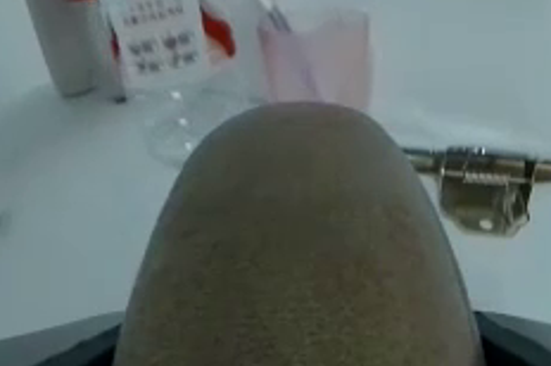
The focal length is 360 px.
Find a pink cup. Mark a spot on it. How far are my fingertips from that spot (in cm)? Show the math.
Where the fingertips would meet: at (292, 305), depth ≈ 10.7 cm
Pink cup: at (319, 62), depth ≈ 25.1 cm
Ahead = object depth − fingertip depth = 25.1 − 10.7 = 14.4 cm
Right of the fingertips ≈ 1.0 cm
Down from the fingertips ≈ -10.5 cm
Total distance = √(ahead² + right² + down²) = √(14.4² + 1.0² + (-10.5)²) = 17.8 cm
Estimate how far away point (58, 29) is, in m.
0.374
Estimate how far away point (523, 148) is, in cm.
26.7
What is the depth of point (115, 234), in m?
0.235
